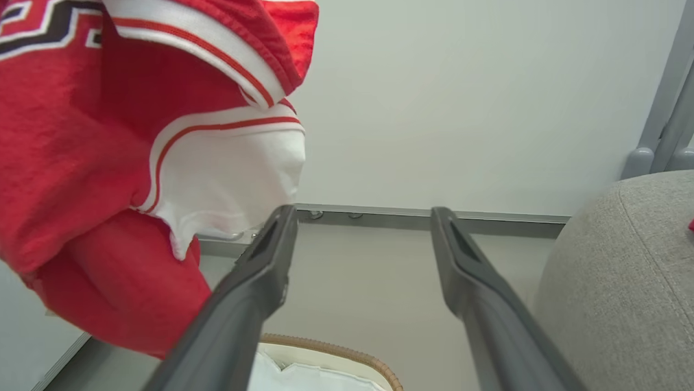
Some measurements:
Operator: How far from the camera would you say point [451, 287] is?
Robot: From the viewpoint of this photo, point [451, 287] is 8.7 cm away.
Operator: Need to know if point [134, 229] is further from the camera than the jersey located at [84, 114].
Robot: yes
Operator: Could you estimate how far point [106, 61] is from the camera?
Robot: The z-distance from the camera to point [106, 61] is 15.5 cm.
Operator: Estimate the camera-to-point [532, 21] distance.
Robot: From the viewpoint of this photo, point [532, 21] is 48.6 cm away.
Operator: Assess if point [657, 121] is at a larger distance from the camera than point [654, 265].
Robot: yes
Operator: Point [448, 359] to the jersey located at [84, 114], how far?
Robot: The jersey located at [84, 114] lies at a distance from point [448, 359] of about 56.9 cm.
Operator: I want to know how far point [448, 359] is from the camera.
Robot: Point [448, 359] appears at a camera distance of 53.9 cm.
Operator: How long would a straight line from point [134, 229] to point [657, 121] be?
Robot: Point [134, 229] and point [657, 121] are 72.1 cm apart.
